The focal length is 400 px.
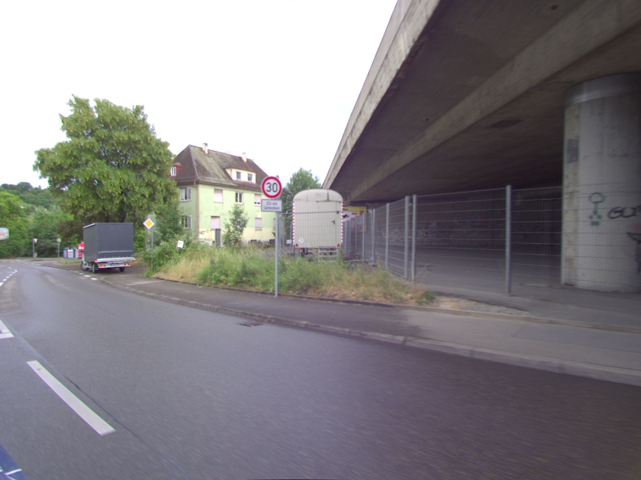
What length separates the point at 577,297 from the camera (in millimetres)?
7723

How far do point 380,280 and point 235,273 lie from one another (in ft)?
18.0

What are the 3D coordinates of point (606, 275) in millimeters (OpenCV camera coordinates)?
(5780, 702, 8440)

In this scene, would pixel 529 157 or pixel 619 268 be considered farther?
pixel 529 157

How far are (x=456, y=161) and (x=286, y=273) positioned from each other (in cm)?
1131

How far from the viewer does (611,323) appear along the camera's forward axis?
242 inches

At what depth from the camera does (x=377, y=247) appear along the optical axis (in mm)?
14768

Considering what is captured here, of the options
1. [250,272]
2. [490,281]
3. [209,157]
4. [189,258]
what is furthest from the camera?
[209,157]

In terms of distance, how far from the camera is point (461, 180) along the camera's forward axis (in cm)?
2682

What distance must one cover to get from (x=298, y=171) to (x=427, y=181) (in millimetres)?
27892

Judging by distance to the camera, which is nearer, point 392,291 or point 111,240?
point 392,291

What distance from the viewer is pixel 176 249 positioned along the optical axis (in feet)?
64.6

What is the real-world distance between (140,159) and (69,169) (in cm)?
518

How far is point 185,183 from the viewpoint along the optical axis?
4069 centimetres

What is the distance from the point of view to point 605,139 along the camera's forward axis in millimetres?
8429

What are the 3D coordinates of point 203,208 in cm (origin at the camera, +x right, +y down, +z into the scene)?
(-1213, -316, 4081)

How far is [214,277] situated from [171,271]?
477 centimetres

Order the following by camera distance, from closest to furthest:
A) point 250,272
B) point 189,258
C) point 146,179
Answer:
point 250,272
point 189,258
point 146,179

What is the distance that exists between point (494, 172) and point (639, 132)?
1570 cm

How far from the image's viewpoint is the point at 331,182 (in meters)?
33.4

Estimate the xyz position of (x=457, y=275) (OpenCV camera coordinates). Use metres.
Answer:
(3.91, 0.98, 11.70)

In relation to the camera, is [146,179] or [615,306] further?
[146,179]

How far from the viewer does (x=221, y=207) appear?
4311 cm
